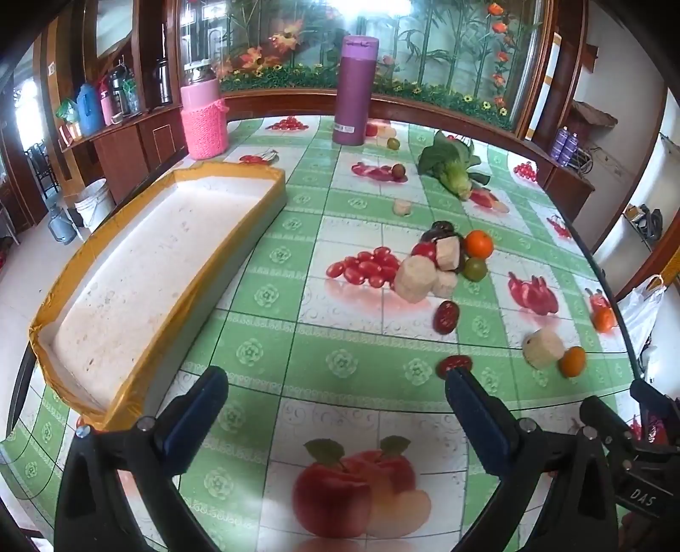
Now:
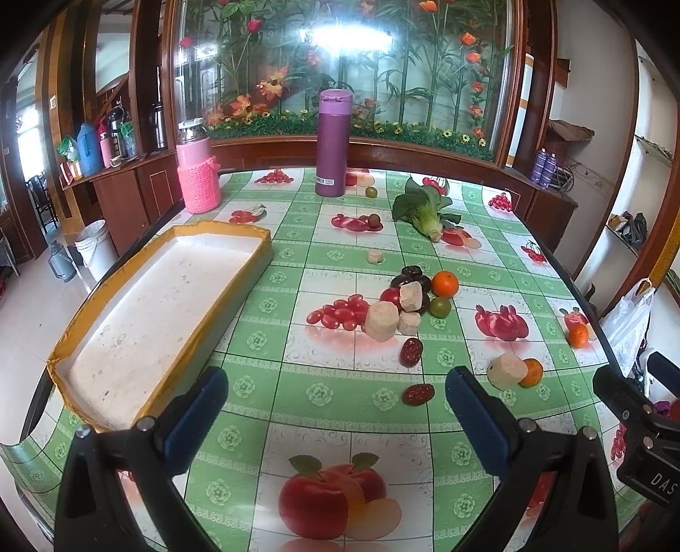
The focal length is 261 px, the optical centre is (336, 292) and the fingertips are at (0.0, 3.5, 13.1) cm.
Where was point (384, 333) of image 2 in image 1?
[418, 293]
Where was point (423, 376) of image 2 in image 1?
[458, 346]
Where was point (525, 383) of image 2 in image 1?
[562, 361]
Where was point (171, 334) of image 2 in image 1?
[165, 289]
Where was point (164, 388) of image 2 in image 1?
[154, 354]
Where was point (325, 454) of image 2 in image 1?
[349, 438]
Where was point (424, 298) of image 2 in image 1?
[460, 256]
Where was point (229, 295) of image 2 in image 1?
[234, 242]
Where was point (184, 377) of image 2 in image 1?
[178, 340]
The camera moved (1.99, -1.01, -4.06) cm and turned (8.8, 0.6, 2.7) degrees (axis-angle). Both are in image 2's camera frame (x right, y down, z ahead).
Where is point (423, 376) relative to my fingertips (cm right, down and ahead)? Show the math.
In image 1: (458, 346)
Lens distortion: too large to triangulate
Depth ≈ 23.2 cm
Right of the camera ≈ 8.4 cm
Down from the camera ≈ 8.1 cm
Offset = (right, down, depth) − fingertips = (8.4, 8.1, 23.2) − (0.0, 3.5, 13.1) = (8.4, 4.6, 10.1) cm
Is that point where the fingertips would close? no
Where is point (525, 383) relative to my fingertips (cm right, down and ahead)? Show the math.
In image 1: (562, 361)
Lens distortion: too large to triangulate
Depth ≈ 20.9 cm
Right of the camera ≈ 19.8 cm
Down from the camera ≈ 9.5 cm
Offset = (right, down, depth) − fingertips = (19.8, 9.5, 20.9) − (0.0, 3.5, 13.1) = (19.8, 6.0, 7.8) cm
Is that point where the fingertips would close? no
